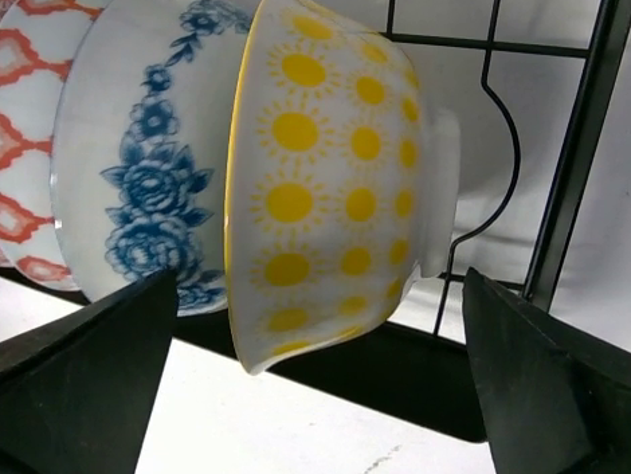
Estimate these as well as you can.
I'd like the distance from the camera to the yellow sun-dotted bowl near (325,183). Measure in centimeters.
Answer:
That's 12.4 centimeters.
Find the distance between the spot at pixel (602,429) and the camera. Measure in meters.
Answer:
Around 0.069 meters.
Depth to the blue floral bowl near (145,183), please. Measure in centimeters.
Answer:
Roughly 13.1 centimeters.
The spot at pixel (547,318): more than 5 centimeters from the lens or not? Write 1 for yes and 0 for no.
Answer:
1
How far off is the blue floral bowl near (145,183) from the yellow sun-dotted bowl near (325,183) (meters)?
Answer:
Straight line: 0.045 meters.
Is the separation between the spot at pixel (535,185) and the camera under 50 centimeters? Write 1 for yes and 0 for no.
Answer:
1
